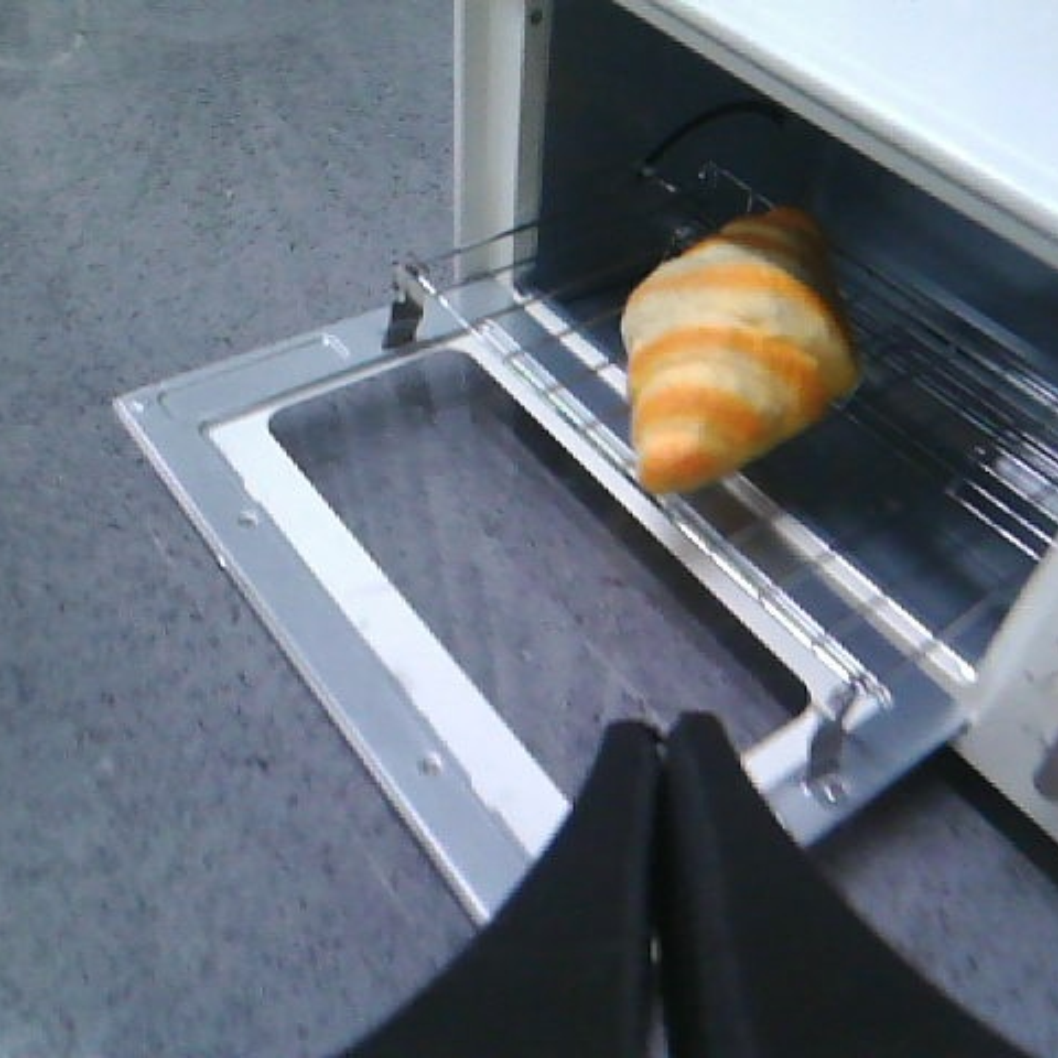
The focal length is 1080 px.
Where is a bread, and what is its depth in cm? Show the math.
Position in the image: (735, 329)
Edges: (628, 376), (843, 320)
Size in the image = sqrt((843 - 628)^2 + (376 - 320)^2) = 222 px
Physical size ≈ 7.6 cm
Distance from the camera = focal length * physical size / size in the image = 1080 * 7.6 / 222 = 37.0 cm
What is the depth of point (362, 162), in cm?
61.7
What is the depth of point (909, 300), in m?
0.507
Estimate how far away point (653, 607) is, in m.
0.415
